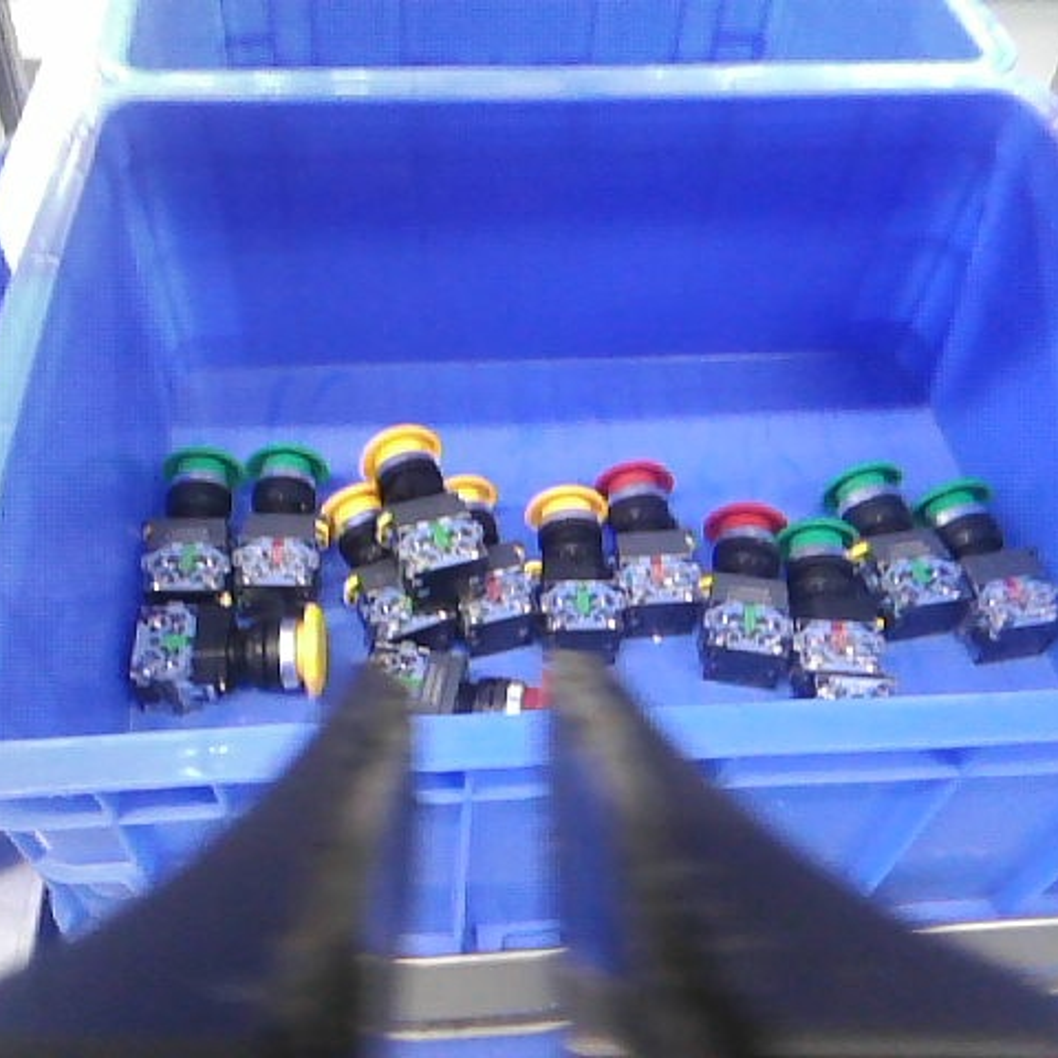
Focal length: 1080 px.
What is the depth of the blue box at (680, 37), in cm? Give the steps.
Physical size ≈ 42.2 cm
Endpoints: (104, 37), (1006, 37)
Apparent size = 1006 − 104 = 902 px
Distance = focal length × physical size / apparent size = 1080 × 42.2 / 902 = 50.5 cm
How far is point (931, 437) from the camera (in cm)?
56.5
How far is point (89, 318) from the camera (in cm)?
41.6
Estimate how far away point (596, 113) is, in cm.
47.9
